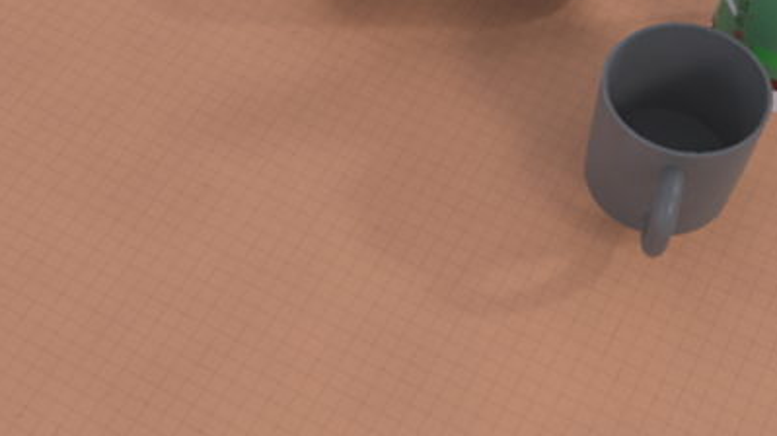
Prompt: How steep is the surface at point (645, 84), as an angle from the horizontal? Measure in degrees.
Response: 88 deg.

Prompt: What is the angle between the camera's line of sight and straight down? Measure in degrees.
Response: 32 deg.

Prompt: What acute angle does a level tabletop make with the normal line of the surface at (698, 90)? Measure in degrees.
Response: 2 deg.

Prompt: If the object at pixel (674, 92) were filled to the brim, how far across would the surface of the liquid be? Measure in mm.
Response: 67 mm.

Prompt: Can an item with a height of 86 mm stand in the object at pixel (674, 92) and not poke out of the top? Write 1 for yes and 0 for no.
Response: 0

